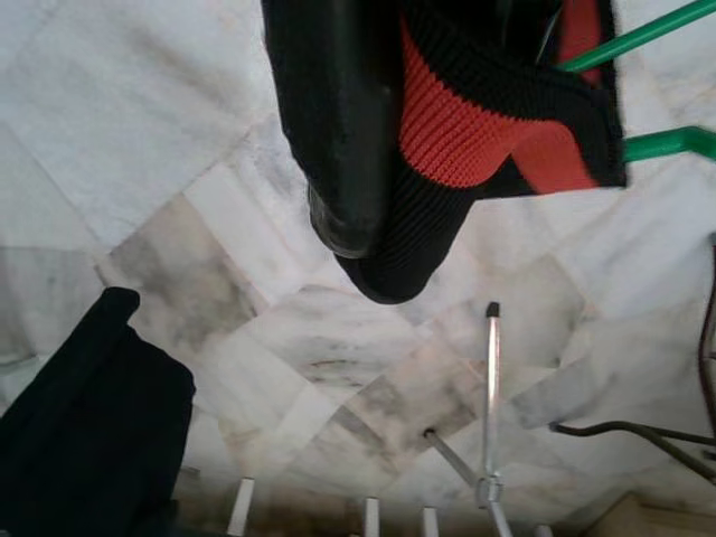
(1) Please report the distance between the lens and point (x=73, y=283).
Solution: approximately 95.7 cm
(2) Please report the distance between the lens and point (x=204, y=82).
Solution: approximately 73.0 cm
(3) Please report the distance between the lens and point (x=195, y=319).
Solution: approximately 100.4 cm
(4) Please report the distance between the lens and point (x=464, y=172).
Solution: approximately 6.4 cm
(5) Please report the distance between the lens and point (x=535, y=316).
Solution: approximately 95.7 cm
